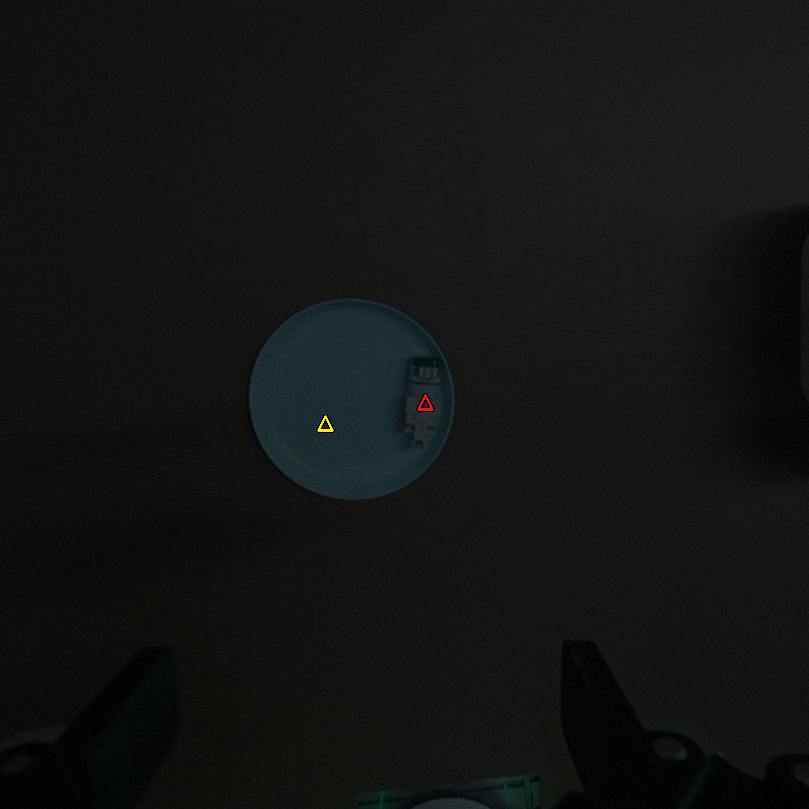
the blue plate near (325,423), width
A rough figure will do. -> Approximately 19 centimetres.
